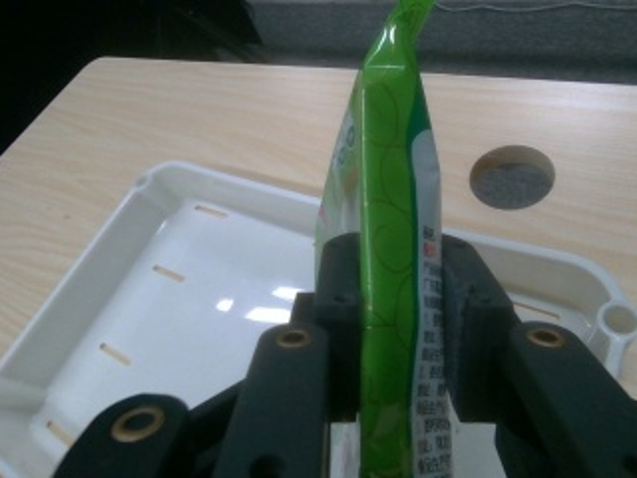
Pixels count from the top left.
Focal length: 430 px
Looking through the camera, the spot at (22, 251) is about 411 millimetres away.
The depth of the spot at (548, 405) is 56 millimetres.
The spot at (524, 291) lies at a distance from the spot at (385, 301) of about 163 millimetres.
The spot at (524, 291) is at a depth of 213 millimetres.
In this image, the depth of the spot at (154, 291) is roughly 319 millimetres.
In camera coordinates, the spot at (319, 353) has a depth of 69 millimetres.
